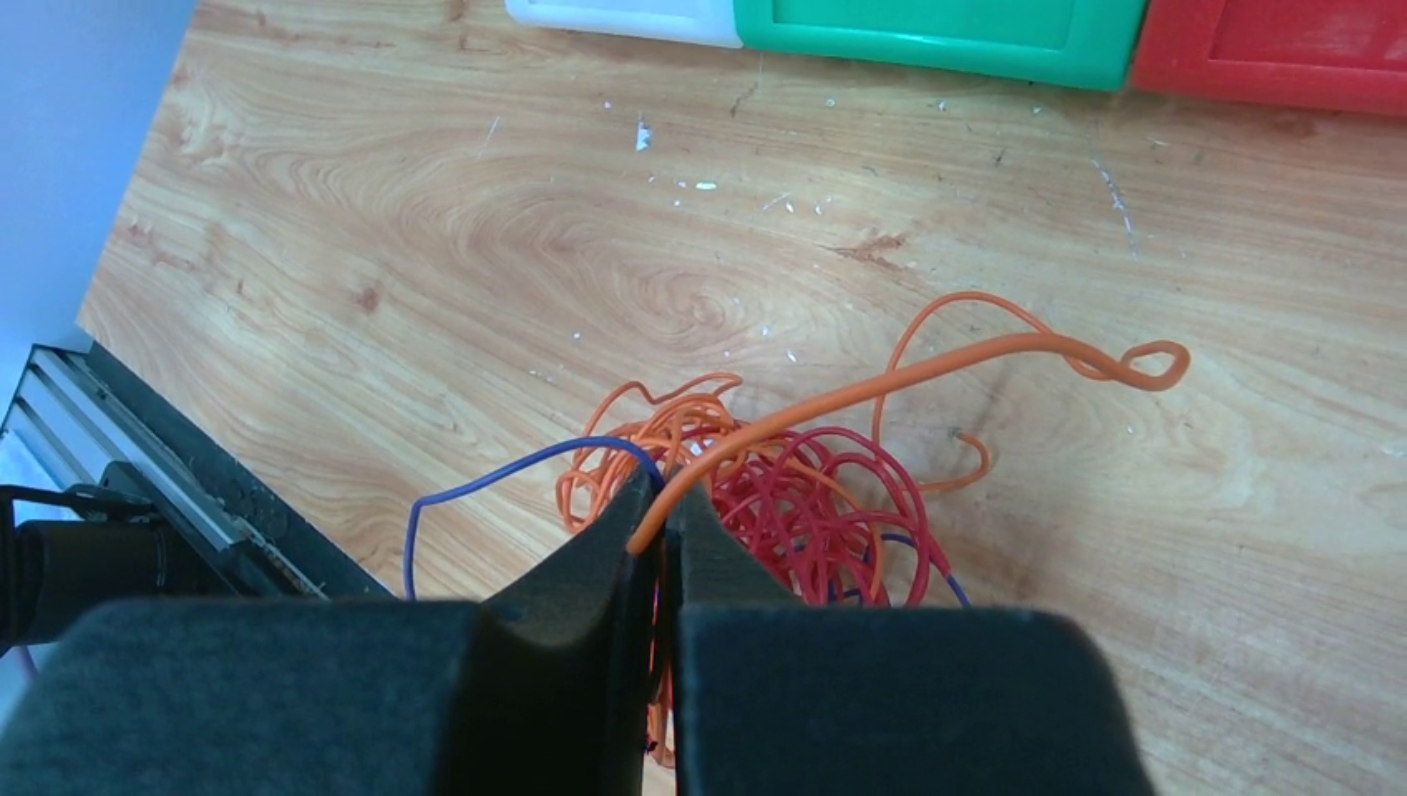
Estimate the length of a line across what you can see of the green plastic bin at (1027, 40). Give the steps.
True size ≈ 11.7 cm
Opposite edges: (744, 44), (1132, 44)
Size in pixels = 1132 - 744 = 388 px
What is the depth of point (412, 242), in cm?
35.8
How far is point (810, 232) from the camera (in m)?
0.249
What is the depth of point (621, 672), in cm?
6.7
